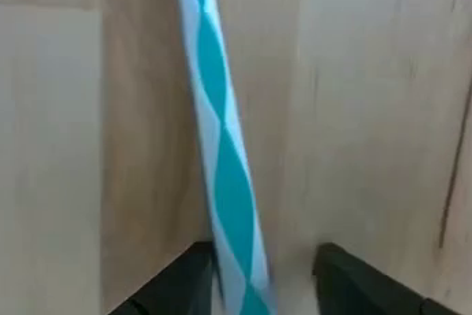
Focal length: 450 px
For pointing straight at the teal-and-white striped handle located at [223, 152], is the needed shift up or down in the camera frame?
That's a move up.
Lateral offset, tool tip to the teal-and-white striped handle located at [223, 152]? [centimeters]
1.2 cm to the left or so.
